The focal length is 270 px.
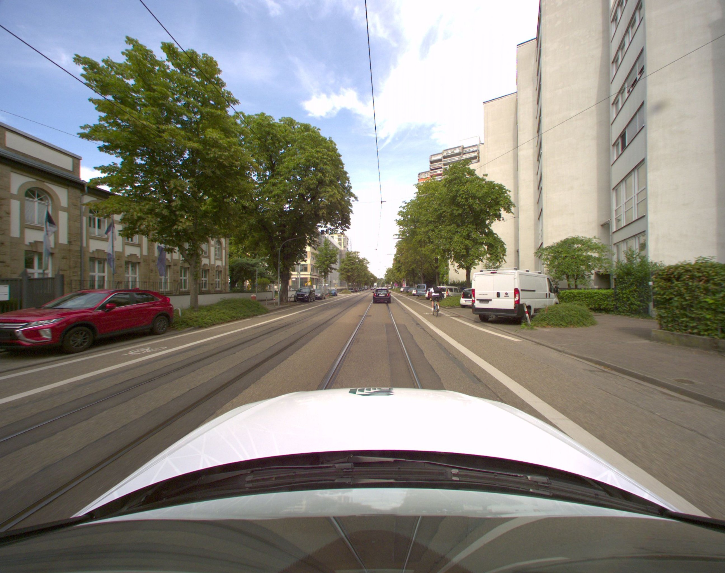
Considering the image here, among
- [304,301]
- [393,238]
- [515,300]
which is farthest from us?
[393,238]

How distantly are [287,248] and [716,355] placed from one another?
23.6 meters

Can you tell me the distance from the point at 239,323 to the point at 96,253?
13823 mm

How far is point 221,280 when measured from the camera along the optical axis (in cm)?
3237

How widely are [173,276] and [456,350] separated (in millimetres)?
27007

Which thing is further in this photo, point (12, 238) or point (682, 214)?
point (12, 238)

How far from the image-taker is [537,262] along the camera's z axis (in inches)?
1042

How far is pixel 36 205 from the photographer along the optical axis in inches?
592

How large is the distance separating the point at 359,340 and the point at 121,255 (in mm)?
21724

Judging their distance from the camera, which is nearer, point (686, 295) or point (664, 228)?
point (686, 295)

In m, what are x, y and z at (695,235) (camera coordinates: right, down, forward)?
(15.41, -2.27, 12.74)

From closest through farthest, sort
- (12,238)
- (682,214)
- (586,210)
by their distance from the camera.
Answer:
(682,214), (12,238), (586,210)

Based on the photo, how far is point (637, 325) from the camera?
10144mm

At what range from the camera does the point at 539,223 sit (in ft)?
86.7

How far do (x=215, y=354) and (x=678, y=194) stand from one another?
2052cm

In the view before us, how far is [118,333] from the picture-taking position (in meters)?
8.30

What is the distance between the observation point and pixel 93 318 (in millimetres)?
7509

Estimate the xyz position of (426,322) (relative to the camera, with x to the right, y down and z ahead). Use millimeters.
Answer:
(2580, 1622, 11834)

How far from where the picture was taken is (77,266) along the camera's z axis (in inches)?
661

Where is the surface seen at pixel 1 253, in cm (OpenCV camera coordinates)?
(-1806, -154, 1338)

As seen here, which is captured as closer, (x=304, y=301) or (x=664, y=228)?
(x=664, y=228)

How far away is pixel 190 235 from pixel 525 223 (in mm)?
28187

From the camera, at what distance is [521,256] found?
2718 cm
